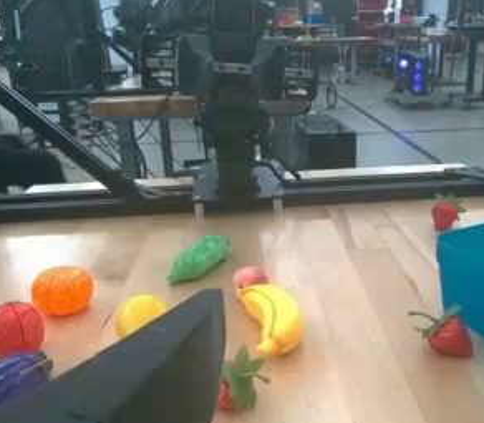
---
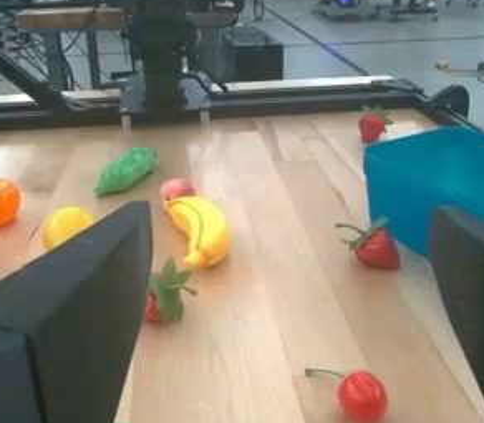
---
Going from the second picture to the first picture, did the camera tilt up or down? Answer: up
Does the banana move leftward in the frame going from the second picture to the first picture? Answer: no
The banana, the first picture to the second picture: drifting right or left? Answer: left
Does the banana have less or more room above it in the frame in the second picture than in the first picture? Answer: less
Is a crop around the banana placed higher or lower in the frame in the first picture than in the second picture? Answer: lower
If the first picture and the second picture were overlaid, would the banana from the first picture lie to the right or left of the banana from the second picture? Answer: right
